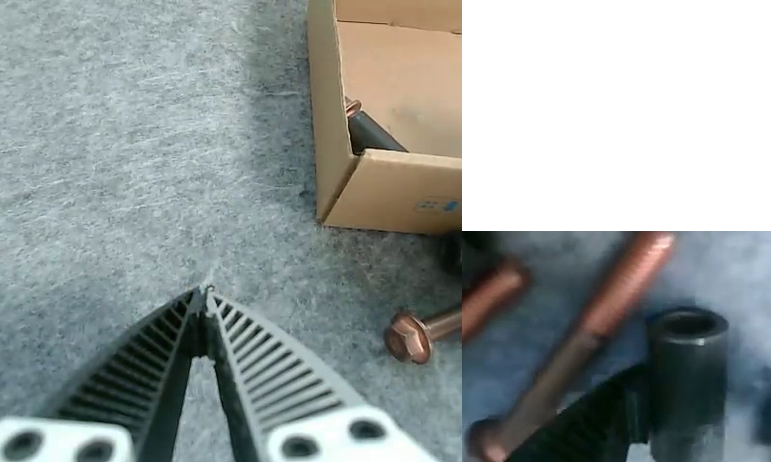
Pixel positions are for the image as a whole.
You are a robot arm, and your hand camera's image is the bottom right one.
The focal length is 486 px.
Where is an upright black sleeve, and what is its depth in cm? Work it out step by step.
Position in the image: (686, 402)
Edges: (649, 389), (726, 390)
Size in pixels = sqrt((726 - 649)^2 + (390 - 389)^2) = 77 px
Actual size ≈ 1.7 cm
Depth = focal length * actual size / size in pixels = 486 * 1.7 / 77 = 10.7 cm
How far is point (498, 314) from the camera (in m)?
0.114
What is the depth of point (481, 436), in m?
0.121
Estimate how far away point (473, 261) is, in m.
0.098
